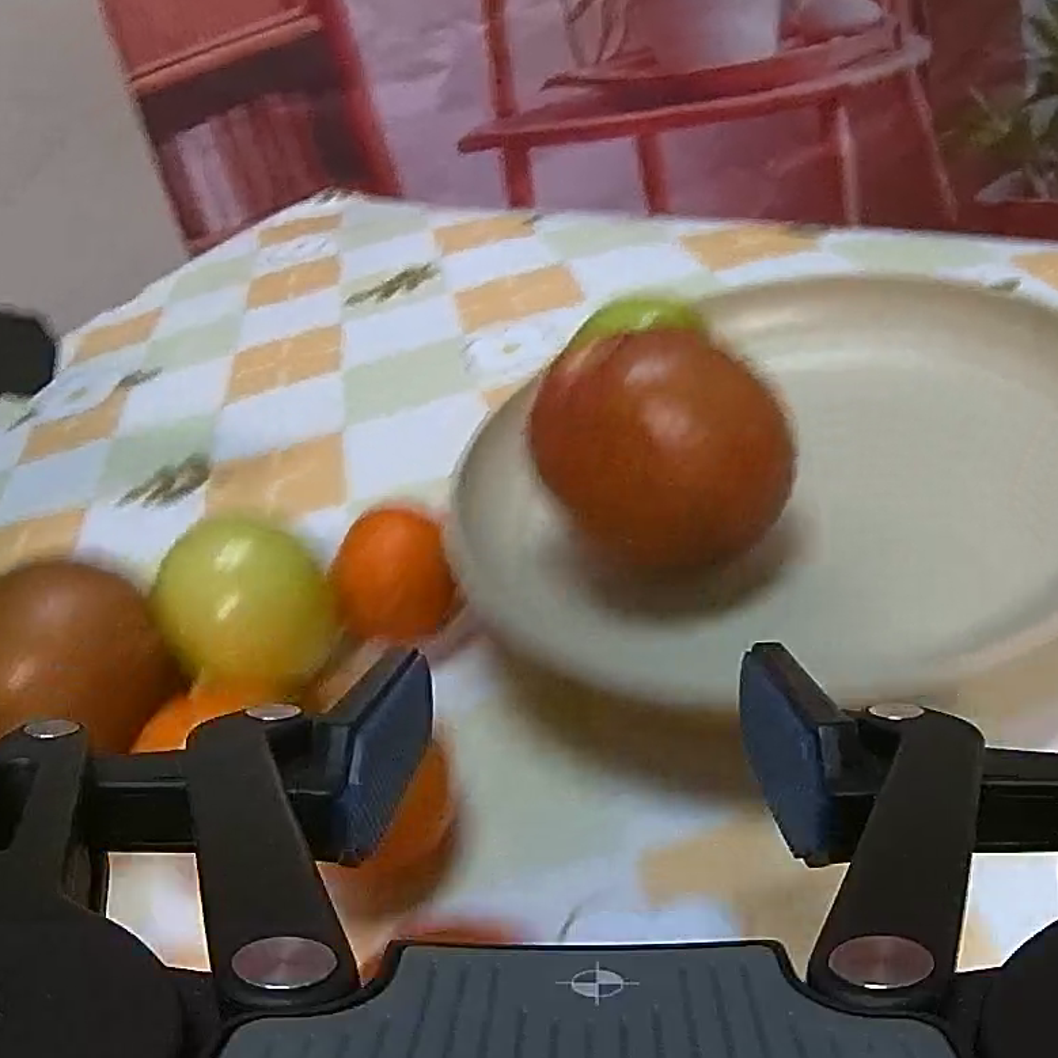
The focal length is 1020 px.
- Seen from the wrist camera, is moving the beige plate at (x=982, y=450) toward the brown round fruit at (x=666, y=450) a move to the right or to the left?
- left
- Fingers open to 6in. Is the brown round fruit at (x=666, y=450) narrow enough for them? Answer yes or no.
- yes
